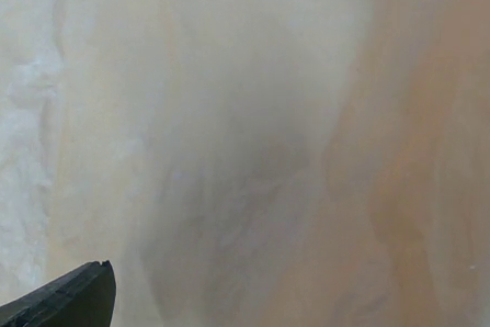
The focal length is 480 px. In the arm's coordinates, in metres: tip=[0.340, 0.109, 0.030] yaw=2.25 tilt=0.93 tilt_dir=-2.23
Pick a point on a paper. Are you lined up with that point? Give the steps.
Paper: at (293, 122)
Going straight down, the gripper lands at: (263, 267)
Error right in the image: about 0.011 m
Error up in the image: about 0.049 m
Image right, in the arm's axes = (cos(yaw), sin(yaw)) = (cos(2.25), sin(2.25)) = (-0.628, 0.778)
Image up, in the arm's axes = (-sin(yaw), cos(yaw)) = (-0.778, -0.628)
Move = error right * image right + error up * image up = 0.011 * (-0.628, 0.778) + 0.049 * (-0.778, -0.628) = (-0.045, -0.022) m
Goal = tip + move = (0.340, 0.109) + (-0.045, -0.022) = (0.295, 0.087) m
Distance to move = sqrt((-0.045)^2 + (-0.022)^2) = 0.050 m
Lined up (within 0.02 m)? 0.050 >= 0.02, so no
